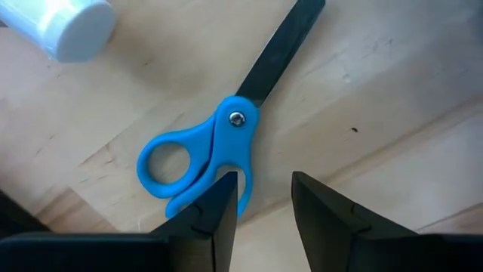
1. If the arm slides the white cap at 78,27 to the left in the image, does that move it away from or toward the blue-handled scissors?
Away from.
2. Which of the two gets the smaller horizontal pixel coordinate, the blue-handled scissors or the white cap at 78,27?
The white cap.
